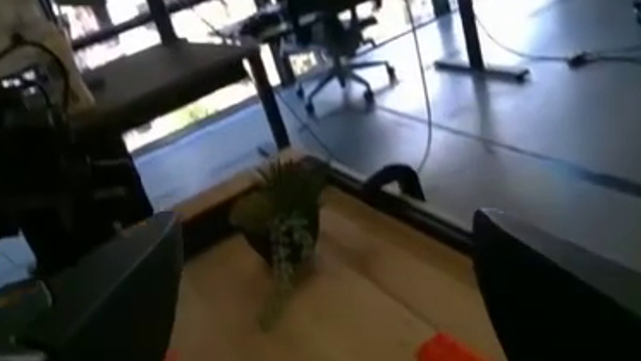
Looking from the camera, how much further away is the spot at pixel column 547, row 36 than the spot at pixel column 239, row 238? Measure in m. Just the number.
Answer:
2.7
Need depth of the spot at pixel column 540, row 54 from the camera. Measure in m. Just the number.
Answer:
3.2
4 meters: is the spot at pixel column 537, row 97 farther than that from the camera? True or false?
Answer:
False.
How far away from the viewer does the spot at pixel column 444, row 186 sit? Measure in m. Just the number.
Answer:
2.4
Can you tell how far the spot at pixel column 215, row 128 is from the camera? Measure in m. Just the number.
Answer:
3.6
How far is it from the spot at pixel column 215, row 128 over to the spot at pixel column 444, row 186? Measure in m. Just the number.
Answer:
1.7
